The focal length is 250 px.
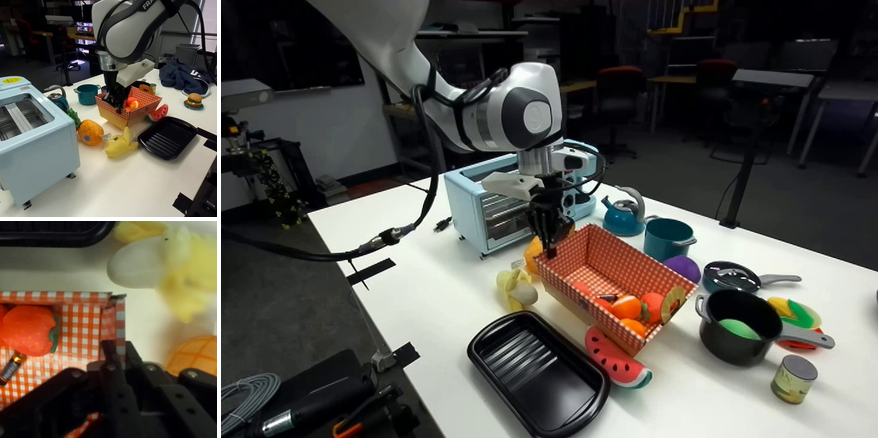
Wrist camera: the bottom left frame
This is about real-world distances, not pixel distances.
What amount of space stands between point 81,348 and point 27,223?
14.4 centimetres

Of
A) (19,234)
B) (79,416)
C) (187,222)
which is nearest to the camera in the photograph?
(79,416)

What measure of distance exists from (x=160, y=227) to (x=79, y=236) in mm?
75

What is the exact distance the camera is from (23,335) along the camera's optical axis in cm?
20.1

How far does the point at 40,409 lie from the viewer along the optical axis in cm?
9.3

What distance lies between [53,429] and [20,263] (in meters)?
0.213

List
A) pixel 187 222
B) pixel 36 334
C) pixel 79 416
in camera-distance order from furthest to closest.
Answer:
pixel 187 222, pixel 36 334, pixel 79 416

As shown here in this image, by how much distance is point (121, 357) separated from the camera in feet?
0.498

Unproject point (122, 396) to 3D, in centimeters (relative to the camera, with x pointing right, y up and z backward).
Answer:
(0.5, -2.6, -9.9)

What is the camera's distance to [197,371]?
12.9 cm

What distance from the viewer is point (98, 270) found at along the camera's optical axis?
10.61 inches

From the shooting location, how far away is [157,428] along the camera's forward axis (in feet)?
0.305

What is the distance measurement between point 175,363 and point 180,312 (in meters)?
0.047

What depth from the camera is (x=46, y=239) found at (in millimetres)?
236

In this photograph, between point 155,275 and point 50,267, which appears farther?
point 50,267

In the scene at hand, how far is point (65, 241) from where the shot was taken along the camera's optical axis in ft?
0.779

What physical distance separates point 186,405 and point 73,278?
205 millimetres

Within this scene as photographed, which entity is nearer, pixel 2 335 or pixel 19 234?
pixel 2 335

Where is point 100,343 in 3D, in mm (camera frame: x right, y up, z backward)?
(-5, -10, -166)

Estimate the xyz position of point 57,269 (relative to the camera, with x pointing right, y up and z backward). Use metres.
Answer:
(-0.057, 0.067, -0.268)

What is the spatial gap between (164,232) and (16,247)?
6.26 inches

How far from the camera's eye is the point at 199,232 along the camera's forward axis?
263 millimetres
